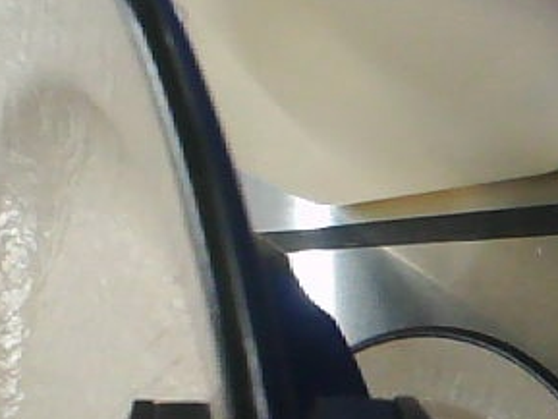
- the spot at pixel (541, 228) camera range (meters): 0.436
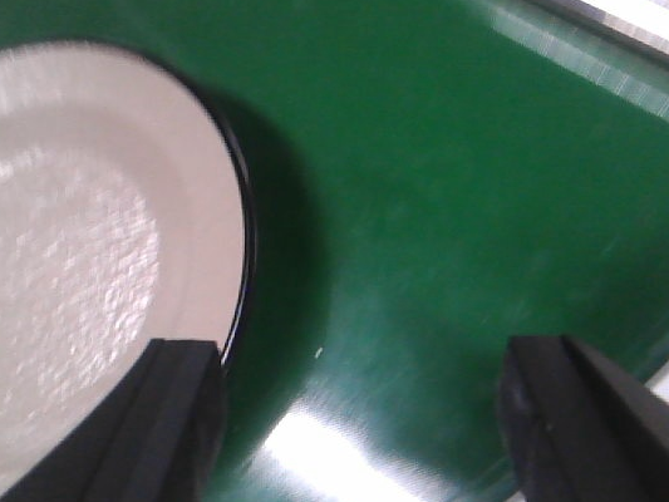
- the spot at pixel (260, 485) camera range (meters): 0.261
